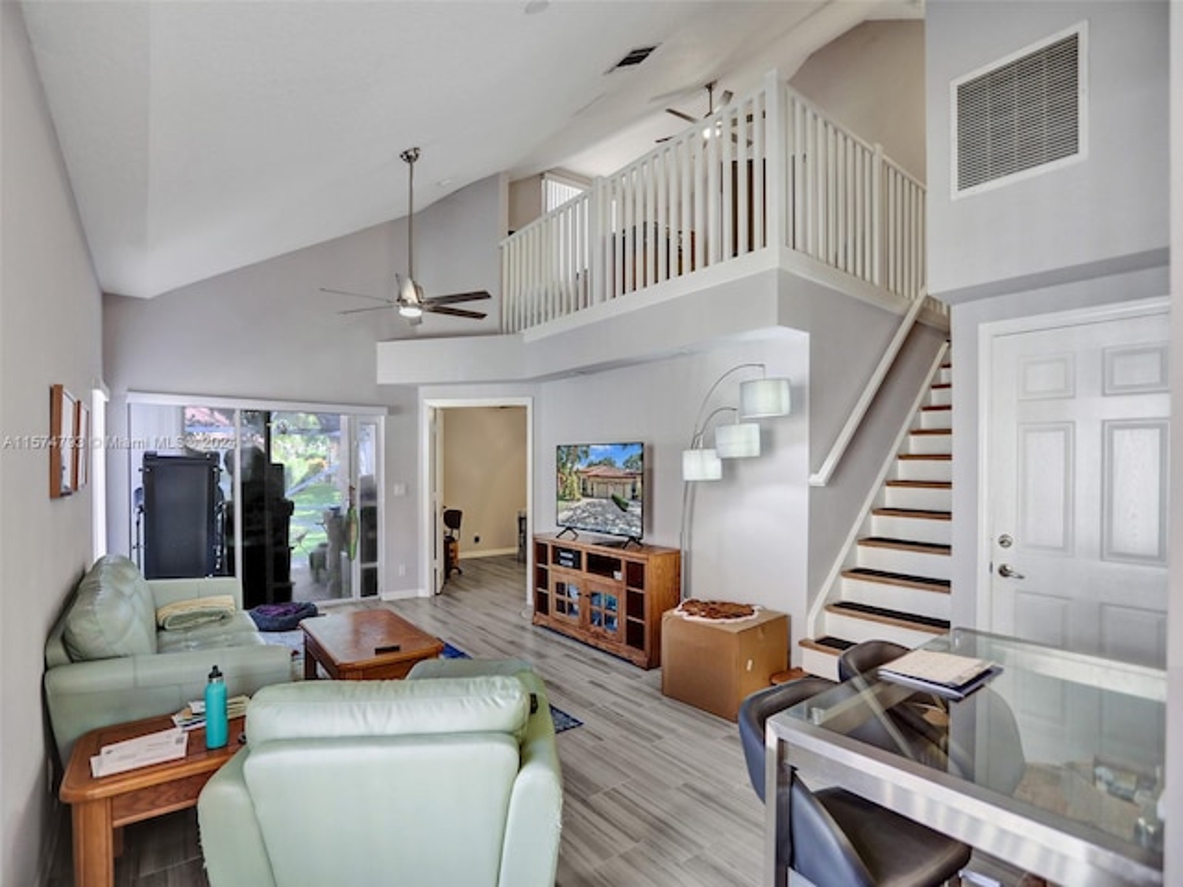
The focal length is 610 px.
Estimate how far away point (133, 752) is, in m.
2.094
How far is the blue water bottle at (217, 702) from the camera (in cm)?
214.5
